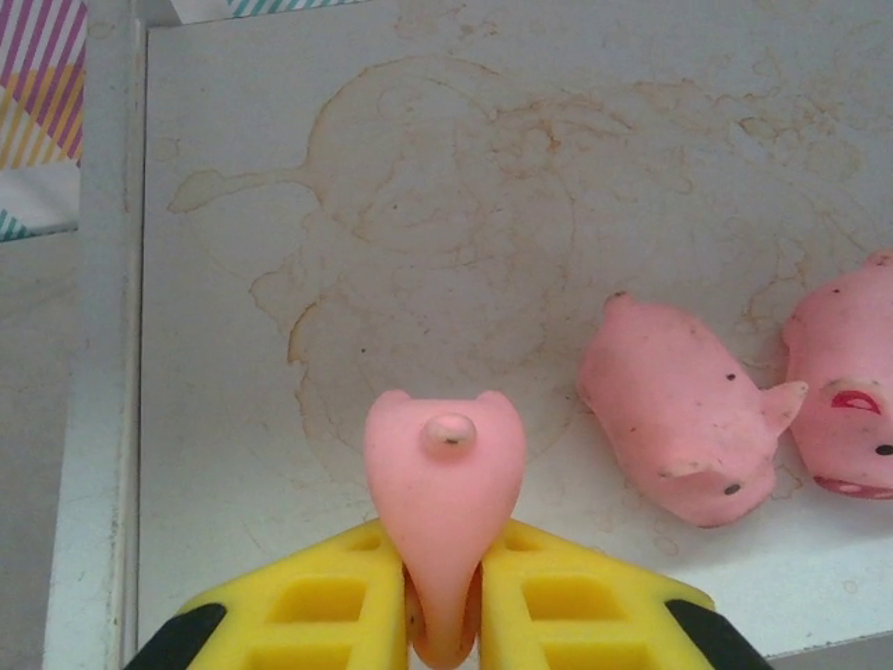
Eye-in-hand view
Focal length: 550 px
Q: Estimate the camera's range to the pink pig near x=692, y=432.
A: 99mm
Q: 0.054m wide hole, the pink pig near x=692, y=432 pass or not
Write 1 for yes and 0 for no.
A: 1
